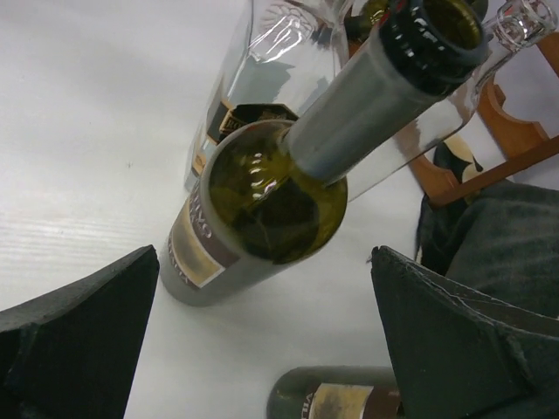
The spot at pixel (44,290) is at a depth of 28.8 cm.
Between the spot at pixel (326,226) and the spot at pixel (272,322), the one more in the foreground is the spot at pixel (326,226).
The spot at pixel (392,51) sits 9.9 cm from the camera.
The spot at pixel (336,272) is at a depth of 40.2 cm.
The image puts the spot at pixel (310,84) at a depth of 22.0 cm.
The camera sees the spot at pixel (27,351) at a depth of 6.7 cm.
